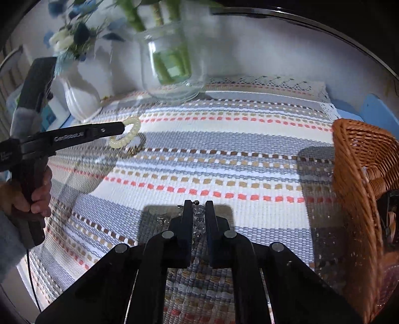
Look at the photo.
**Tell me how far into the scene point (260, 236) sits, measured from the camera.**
11.9 cm

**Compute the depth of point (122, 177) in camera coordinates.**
18.6 cm

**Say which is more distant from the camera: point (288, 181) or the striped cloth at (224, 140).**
the striped cloth at (224, 140)

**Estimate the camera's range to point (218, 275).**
10.4 cm

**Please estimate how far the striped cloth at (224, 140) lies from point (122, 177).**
14.5 cm

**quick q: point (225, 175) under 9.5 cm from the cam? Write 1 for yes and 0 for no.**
0

